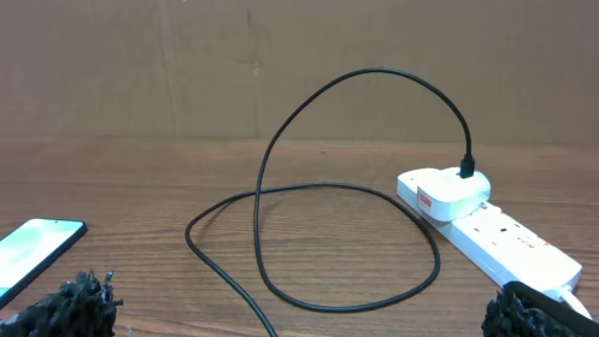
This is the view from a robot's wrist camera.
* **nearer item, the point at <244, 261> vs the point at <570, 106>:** the point at <244, 261>
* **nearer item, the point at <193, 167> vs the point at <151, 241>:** the point at <151, 241>
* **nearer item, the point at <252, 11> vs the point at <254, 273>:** the point at <254, 273>
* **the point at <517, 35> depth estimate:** 525 mm
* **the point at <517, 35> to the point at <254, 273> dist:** 472 mm
